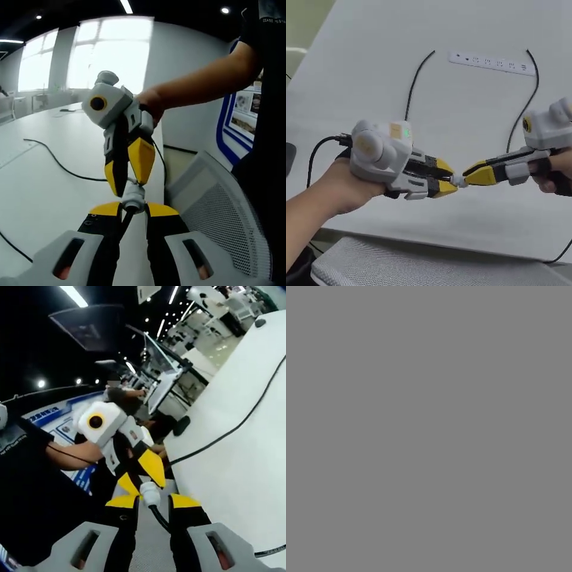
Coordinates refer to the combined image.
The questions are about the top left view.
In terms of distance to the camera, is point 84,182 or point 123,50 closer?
point 84,182

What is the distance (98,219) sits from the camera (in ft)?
0.244

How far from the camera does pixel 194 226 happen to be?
0.228m

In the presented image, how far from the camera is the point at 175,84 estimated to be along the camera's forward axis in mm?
280

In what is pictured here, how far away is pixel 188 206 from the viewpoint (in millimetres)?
283

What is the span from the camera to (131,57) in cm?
210.6

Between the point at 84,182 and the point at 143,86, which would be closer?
the point at 84,182

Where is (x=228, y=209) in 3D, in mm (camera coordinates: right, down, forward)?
(170, 126, 185)

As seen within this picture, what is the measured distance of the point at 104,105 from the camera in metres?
0.193

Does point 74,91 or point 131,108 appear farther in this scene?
point 74,91

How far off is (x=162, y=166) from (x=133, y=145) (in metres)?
0.383

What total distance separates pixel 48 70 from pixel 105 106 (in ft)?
12.743

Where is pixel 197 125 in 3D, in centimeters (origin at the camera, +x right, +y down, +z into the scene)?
(103.3, -33.2, 226.2)

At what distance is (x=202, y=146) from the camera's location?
238.9 cm

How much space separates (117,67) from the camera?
223.3cm

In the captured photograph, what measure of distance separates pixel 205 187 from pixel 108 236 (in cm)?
27.7

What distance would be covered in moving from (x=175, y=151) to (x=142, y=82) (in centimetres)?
150.1
